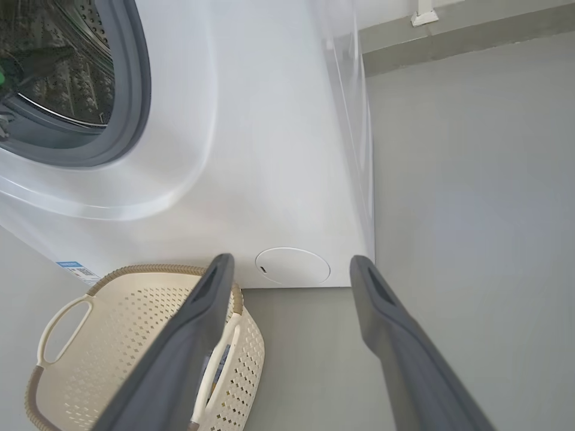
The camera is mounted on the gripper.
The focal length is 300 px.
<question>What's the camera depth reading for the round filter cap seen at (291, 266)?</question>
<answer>Somewhere near 40.7 centimetres.</answer>
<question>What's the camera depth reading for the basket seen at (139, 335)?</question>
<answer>Somewhere near 49.9 centimetres.</answer>
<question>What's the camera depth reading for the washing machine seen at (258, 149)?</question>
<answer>Somewhere near 25.8 centimetres.</answer>
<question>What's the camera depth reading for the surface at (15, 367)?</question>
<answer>Somewhere near 57.1 centimetres.</answer>
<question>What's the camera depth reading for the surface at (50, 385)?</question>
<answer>Somewhere near 36.9 centimetres.</answer>
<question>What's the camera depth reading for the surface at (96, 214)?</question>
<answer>Somewhere near 39.3 centimetres.</answer>
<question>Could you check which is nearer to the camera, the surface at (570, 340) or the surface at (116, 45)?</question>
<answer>The closer one is the surface at (116, 45).</answer>
